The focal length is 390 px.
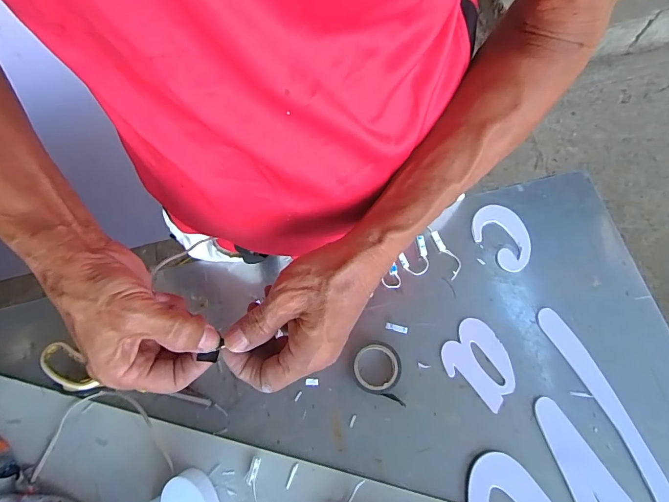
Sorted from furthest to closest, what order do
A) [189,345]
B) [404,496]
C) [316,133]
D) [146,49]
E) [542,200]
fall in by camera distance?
1. [542,200]
2. [404,496]
3. [189,345]
4. [316,133]
5. [146,49]

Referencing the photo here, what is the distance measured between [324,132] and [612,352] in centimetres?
42.9

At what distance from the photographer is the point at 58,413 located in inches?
17.12

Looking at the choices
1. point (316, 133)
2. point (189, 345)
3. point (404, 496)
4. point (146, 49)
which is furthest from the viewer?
point (404, 496)

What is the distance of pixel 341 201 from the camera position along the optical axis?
28.5cm

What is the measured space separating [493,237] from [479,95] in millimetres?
249

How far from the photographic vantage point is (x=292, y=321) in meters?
0.269

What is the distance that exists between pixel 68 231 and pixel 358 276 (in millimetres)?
199

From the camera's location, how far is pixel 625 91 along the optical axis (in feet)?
4.952

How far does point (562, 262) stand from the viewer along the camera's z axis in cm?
48.0

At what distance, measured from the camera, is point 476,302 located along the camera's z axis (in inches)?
18.35

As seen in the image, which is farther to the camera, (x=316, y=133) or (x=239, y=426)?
(x=239, y=426)

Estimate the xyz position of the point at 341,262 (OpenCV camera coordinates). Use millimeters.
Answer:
(5, 8, 258)

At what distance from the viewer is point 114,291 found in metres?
0.243

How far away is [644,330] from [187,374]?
1.657ft

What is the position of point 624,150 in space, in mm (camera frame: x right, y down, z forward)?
(1085, -374, 1443)

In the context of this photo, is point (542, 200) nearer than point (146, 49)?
No

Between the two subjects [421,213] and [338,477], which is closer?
[421,213]

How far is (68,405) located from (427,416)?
40.4cm

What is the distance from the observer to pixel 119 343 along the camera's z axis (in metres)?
0.253

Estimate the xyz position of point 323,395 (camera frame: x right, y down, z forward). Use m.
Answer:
(-0.013, 0.164, 0.437)

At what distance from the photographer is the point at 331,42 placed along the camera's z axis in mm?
224

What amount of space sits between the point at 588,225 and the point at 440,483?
363mm
